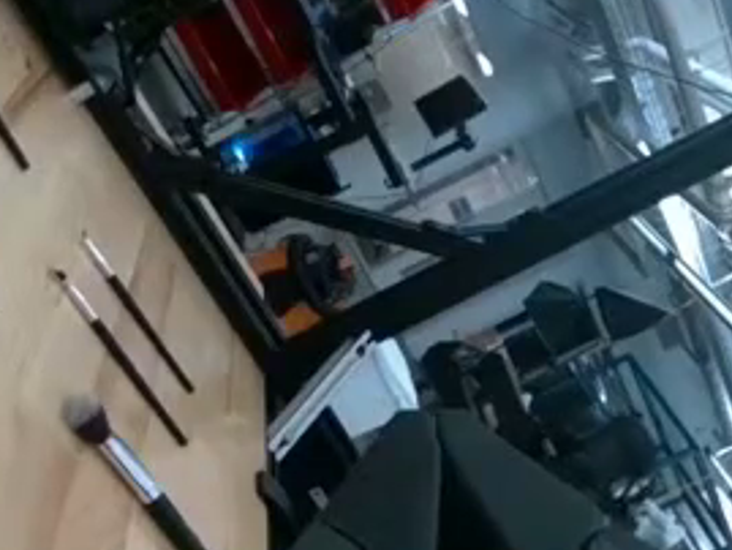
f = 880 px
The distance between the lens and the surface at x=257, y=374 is 0.81 m.
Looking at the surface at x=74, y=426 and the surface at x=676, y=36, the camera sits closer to the surface at x=74, y=426.
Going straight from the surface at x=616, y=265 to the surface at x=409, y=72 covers 1.59 m.
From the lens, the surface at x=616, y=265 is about 4.55 m away.
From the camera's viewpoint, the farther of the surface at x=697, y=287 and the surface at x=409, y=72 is the surface at x=697, y=287.
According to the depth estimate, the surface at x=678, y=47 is 4.29 m from the camera.
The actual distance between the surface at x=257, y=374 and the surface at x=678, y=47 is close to 4.02 m.
